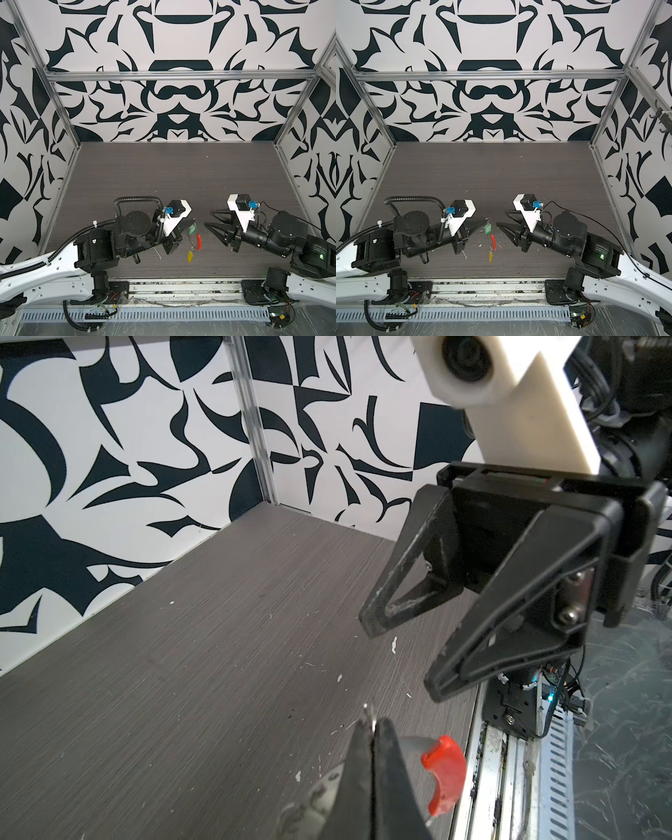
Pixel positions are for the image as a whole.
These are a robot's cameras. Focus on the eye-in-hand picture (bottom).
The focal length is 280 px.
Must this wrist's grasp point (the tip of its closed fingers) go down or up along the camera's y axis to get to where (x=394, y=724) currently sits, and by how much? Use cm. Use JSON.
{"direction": "down", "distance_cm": 13.9}

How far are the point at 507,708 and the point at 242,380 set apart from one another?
2.953ft

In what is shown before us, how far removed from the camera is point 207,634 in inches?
22.15

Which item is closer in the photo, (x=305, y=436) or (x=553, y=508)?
(x=553, y=508)

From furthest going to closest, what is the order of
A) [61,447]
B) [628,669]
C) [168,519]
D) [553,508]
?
[168,519] → [61,447] → [628,669] → [553,508]

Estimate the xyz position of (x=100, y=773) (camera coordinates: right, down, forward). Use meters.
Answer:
(-0.301, 0.224, 0.419)

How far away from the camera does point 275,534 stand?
30.81 inches

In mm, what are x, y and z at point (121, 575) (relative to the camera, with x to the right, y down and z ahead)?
(-456, -26, 674)

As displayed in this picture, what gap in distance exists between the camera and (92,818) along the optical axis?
1.260ft

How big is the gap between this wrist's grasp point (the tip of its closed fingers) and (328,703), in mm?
369

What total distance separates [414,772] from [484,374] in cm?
40.9

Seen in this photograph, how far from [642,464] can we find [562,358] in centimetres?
9.6

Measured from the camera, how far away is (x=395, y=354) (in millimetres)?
532

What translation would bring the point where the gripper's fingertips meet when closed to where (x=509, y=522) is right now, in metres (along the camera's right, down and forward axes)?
(0.069, -0.076, 0.026)

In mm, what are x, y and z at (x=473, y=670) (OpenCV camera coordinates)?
(58, 32, 112)

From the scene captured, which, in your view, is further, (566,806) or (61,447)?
(61,447)

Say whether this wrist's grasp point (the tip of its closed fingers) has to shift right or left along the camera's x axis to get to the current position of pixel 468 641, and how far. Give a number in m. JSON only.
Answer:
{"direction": "right", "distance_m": 0.040}

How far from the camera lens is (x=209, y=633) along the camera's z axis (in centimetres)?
56.5

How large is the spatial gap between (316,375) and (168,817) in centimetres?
77.8

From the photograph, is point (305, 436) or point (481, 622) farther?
point (305, 436)

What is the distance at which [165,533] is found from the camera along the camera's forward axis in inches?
28.52

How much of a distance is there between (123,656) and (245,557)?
29.2 centimetres

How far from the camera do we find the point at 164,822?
1.219 feet

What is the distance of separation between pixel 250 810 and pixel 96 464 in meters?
0.62

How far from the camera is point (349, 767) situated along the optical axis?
0.239ft

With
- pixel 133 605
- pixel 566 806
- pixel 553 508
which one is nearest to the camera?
pixel 553 508

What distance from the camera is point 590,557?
3.85 inches
